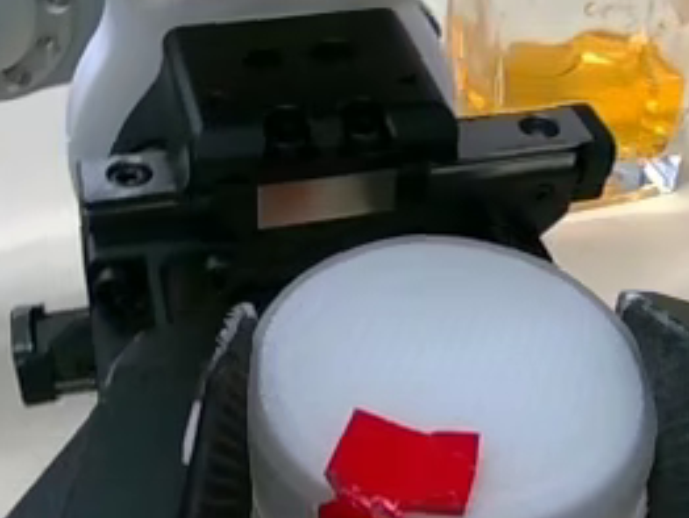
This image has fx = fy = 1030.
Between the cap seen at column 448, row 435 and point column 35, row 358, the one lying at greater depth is point column 35, row 358.
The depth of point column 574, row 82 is 391 millimetres.
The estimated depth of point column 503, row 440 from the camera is 81 millimetres.
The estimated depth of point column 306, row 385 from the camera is 87 millimetres.
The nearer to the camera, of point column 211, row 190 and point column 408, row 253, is point column 408, row 253.
